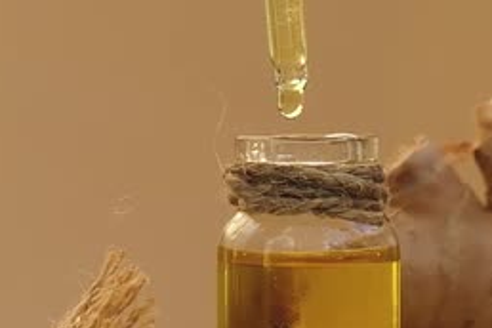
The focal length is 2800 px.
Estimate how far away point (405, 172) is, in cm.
53.0
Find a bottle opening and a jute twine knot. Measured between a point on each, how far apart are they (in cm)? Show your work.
Bottle opening: at (307, 149), depth ≈ 47.1 cm
Jute twine knot: at (309, 189), depth ≈ 46.8 cm
Offset in the image plane ≈ 0.7 cm
Depth offset = 47.1 - 46.8 = 0.3 cm
Distance = sqrt(offset in the image plane^2 + depth offset^2) = sqrt(0.7^2 + 0.3^2) = 0.8 cm
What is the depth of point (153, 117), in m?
0.675
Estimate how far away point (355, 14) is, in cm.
73.1
